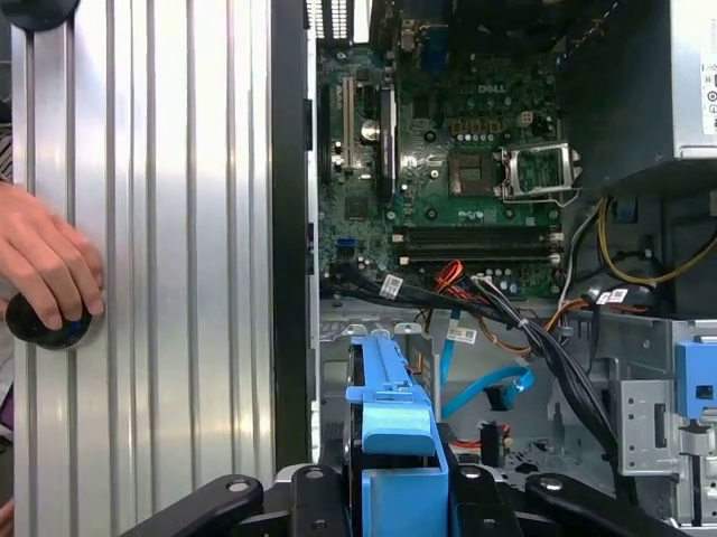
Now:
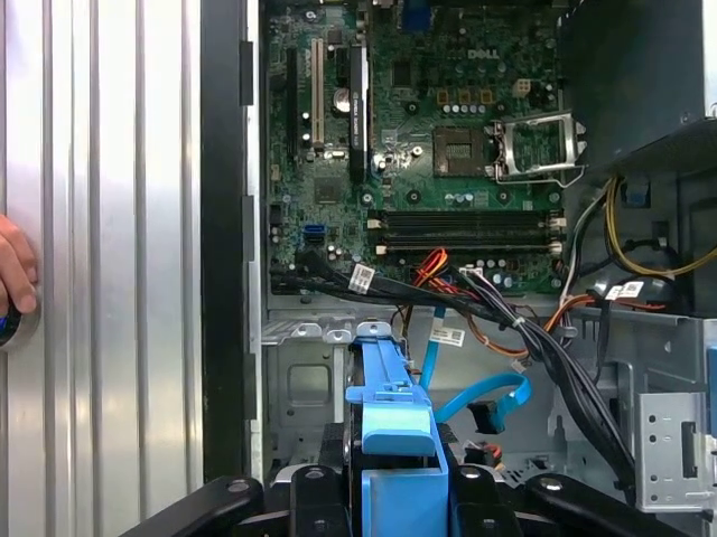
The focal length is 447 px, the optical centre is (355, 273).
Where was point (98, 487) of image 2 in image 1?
[155, 466]
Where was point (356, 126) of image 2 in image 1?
[386, 158]
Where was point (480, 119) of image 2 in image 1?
[489, 146]
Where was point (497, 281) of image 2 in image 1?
[504, 287]
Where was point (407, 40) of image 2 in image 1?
[425, 78]
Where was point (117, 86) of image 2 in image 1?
[170, 116]
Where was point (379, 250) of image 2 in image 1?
[402, 260]
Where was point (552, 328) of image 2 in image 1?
[552, 328]
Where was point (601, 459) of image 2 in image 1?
[592, 438]
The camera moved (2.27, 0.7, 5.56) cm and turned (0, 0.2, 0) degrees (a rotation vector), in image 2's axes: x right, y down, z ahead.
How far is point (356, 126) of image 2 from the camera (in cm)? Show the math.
Match in image 1: (386, 158)
Lens distortion: small
With the camera's turn undone = (386, 158) rotated by (0, -0.2, 0) degrees = (384, 158)
Parallax in y = 158 − 126 = 32 px
Pixels from centre = 158 − 273 = -115 px
Depth = (focal length × move down − pixels from centre × move ahead) / parallax = (447 × 0.7 − (-115) × 5.56) / 32 = (312.9 − (-639.4)) / 32 = 952.3 / 32 = 29.8 cm
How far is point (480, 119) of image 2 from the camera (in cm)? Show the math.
Match in image 1: (489, 146)
Lens distortion: small
With the camera's turn undone = (489, 146) rotated by (0, -0.2, 0) degrees = (487, 146)
Parallax in y = 146 − 119 = 27 px
Pixels from centre = 146 − 273 = -127 px
Depth = (focal length × move down − pixels from centre × move ahead) / parallax = (447 × 0.7 − (-127) × 5.56) / 27 = (312.9 − (-706.12)) / 27 = 1019.02 / 27 = 37.7 cm
